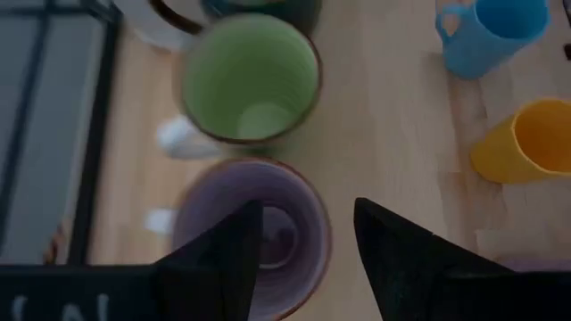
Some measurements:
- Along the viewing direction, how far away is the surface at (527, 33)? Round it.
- 0.36 meters.
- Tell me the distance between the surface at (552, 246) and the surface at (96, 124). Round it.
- 0.65 meters.
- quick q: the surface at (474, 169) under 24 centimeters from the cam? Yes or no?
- No.
